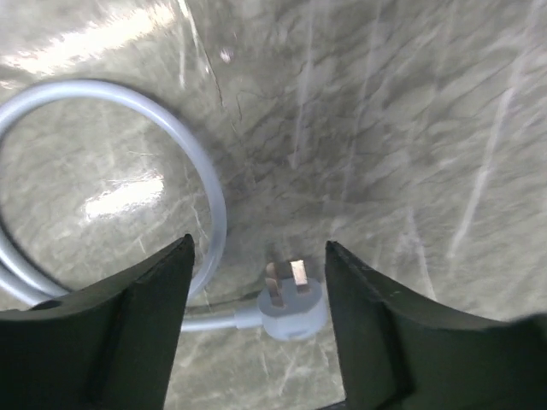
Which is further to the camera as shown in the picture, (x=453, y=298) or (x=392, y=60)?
(x=453, y=298)

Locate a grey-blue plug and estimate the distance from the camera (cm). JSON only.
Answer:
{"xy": [291, 303], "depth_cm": 17.6}

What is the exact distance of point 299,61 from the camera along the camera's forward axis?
146mm

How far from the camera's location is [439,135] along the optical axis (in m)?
0.17

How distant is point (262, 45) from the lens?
142 millimetres

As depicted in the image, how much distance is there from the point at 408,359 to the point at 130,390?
0.233 feet

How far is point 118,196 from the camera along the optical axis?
16.2 cm

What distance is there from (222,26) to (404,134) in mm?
100

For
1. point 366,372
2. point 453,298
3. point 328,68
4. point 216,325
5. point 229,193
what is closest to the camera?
point 366,372

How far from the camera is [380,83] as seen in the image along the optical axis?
0.508ft

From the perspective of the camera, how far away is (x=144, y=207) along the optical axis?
16.7cm

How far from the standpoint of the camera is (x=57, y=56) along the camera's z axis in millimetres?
133

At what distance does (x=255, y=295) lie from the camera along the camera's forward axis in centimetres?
20.0

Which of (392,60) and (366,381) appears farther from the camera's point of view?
(392,60)

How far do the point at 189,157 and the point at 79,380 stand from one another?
0.11 meters

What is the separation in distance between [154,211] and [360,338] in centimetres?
11.9

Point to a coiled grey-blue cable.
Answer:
[210, 184]

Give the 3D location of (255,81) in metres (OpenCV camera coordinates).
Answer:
(-0.007, -0.055, 0.147)

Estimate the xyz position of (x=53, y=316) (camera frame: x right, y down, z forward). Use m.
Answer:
(-0.041, 0.020, 0.062)
